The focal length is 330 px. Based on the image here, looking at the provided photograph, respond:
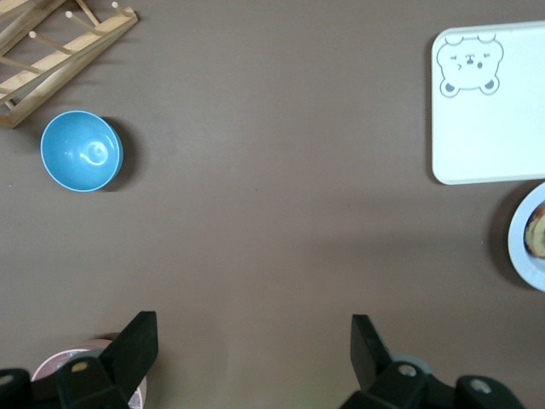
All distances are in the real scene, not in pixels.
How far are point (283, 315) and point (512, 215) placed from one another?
1.548ft

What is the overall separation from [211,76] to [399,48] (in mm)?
334

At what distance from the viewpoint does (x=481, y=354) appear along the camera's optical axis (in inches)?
25.58

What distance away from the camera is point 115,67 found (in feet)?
1.90

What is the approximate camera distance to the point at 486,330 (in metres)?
0.64

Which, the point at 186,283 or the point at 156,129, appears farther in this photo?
the point at 186,283

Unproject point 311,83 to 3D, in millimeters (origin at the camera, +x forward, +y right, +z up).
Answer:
(582, 64, 221)

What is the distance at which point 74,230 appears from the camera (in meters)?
0.62

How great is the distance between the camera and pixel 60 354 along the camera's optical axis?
569 millimetres

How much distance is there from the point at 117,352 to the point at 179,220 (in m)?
0.52

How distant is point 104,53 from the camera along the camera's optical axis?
0.58 metres

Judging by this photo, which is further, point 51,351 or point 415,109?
point 51,351

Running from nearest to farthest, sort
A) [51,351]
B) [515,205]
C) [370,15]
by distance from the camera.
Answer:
[370,15] < [515,205] < [51,351]

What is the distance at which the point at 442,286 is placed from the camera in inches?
24.85

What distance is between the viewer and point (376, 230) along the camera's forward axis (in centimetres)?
61.7

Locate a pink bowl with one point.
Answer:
(63, 361)

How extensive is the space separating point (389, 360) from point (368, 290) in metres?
0.55

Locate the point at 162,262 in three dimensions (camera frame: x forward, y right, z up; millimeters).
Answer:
(628, -215, -104)
